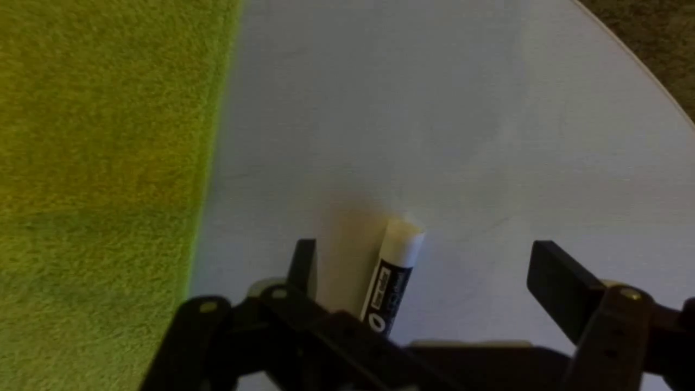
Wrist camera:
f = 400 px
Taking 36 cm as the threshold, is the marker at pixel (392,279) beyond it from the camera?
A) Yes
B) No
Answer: B
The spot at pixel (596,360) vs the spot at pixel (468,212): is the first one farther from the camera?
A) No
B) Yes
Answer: A
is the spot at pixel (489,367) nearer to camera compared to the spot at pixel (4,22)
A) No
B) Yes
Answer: B
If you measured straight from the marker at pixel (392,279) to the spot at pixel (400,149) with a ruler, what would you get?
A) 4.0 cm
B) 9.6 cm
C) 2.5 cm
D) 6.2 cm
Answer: D
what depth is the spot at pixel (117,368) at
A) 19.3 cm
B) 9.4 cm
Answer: A
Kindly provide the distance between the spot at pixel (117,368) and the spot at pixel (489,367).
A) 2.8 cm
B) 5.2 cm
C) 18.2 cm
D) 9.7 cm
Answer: C
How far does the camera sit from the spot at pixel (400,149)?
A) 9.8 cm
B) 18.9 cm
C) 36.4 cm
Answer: B
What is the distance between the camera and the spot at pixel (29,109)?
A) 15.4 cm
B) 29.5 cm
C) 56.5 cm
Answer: A
